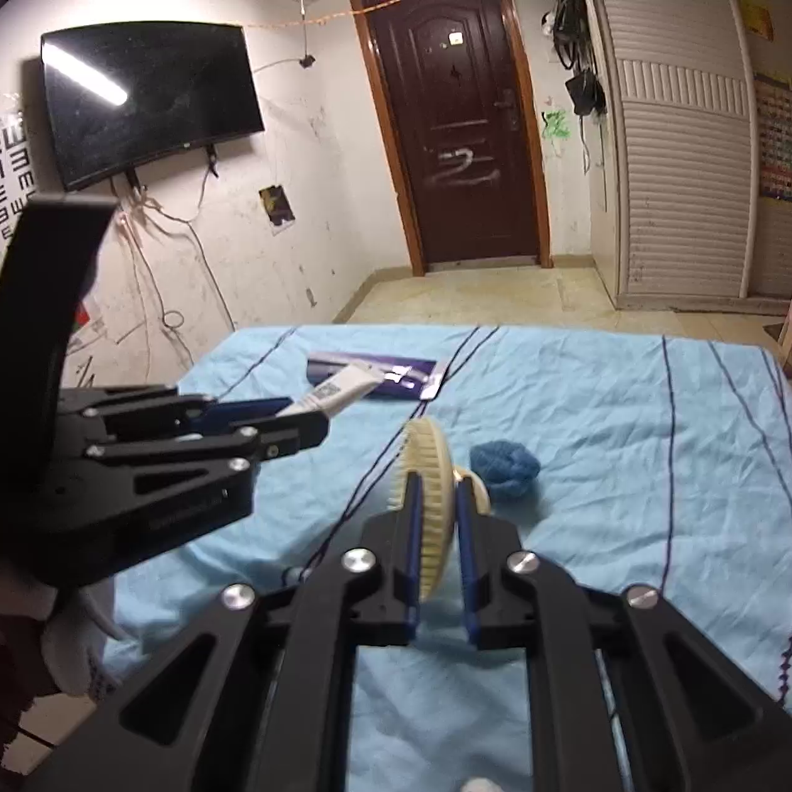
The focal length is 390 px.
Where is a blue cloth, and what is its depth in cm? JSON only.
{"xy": [505, 466], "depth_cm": 18.3}
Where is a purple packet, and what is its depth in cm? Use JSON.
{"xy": [411, 378], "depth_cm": 28.2}
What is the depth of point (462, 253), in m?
2.402
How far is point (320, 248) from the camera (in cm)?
189.6
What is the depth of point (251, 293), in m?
1.377
